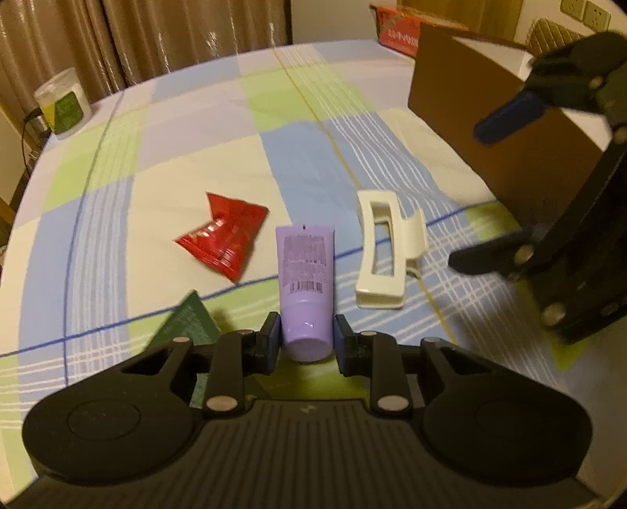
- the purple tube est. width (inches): 1.2
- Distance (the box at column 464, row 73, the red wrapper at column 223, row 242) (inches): 10.6
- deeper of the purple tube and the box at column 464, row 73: box
